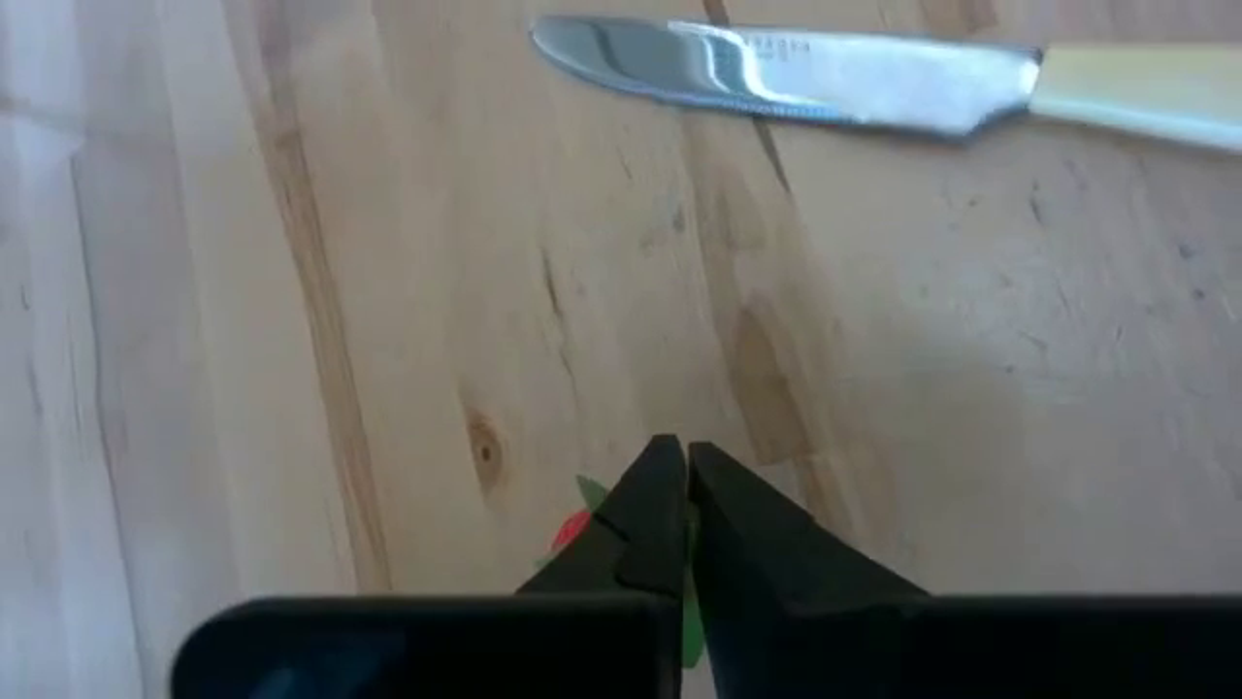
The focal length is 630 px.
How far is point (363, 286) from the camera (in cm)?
16.6
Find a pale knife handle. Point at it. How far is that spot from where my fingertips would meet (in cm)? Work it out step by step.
Where the fingertips would meet: at (684, 465), depth: about 11.0 cm
Pale knife handle: at (1153, 90), depth: about 9.6 cm
Ahead = object depth - fingertip depth = 9.6 - 11.0 = -1.4 cm
Right of the fingertips: about 7.1 cm
Down from the fingertips: about -6.0 cm
Distance = sqrt(ahead^2 + right^2 + down^2) = sqrt((-1.4)^2 + 7.1^2 + (-6.0)^2) = 9.4 cm
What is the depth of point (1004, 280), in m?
0.108
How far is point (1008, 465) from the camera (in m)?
0.105
